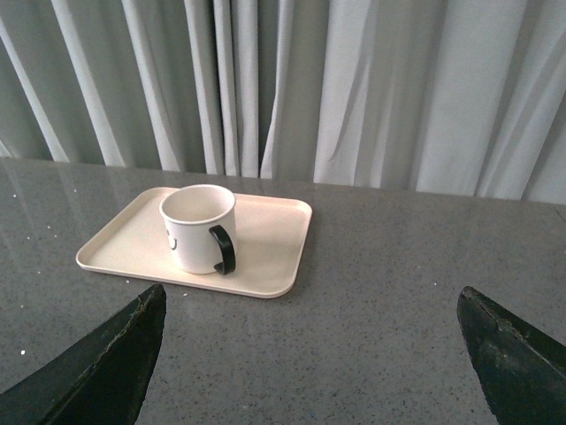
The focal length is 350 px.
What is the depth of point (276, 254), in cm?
49.9
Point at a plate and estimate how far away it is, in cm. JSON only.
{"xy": [274, 238], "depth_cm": 53.0}
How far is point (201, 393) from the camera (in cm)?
32.6
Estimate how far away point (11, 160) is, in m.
0.801
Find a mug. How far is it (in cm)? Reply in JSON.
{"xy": [197, 229], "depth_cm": 40.6}
